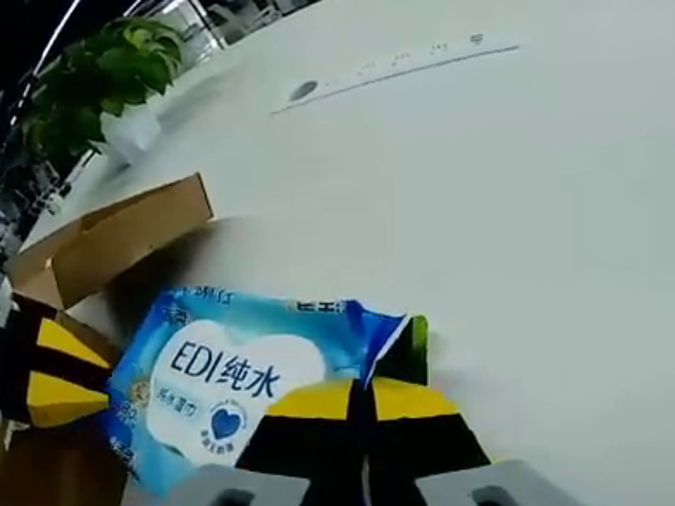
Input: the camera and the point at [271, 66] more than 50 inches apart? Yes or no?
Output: No.
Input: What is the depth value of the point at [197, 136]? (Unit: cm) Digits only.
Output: 51.0
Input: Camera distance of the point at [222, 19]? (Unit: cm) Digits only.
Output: 415.6
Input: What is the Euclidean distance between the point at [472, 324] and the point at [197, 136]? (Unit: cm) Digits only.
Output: 49.8
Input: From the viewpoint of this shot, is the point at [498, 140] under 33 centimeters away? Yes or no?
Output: Yes.
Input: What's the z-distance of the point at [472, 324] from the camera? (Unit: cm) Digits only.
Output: 15.5
